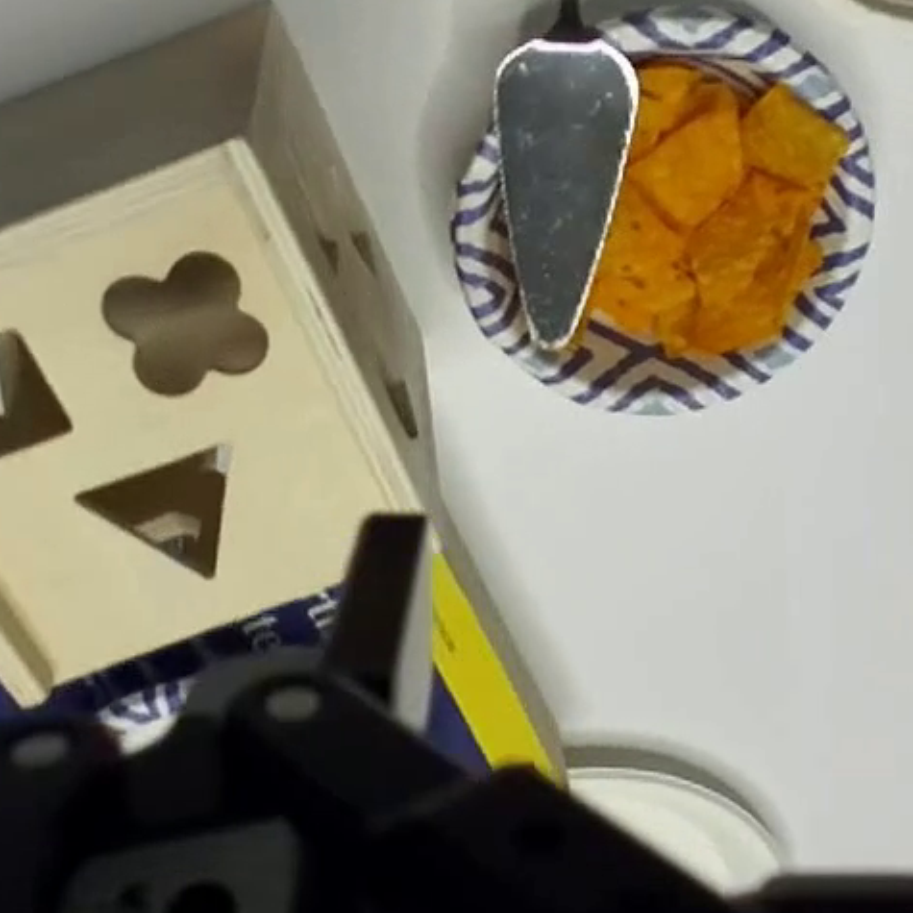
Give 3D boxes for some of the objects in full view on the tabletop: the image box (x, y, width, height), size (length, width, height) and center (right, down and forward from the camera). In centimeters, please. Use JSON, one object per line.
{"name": "patterned paper bowl", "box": [452, 8, 423, 407], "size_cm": [14.7, 14.2, 3.5], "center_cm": [7.7, -8.6, 50.6]}

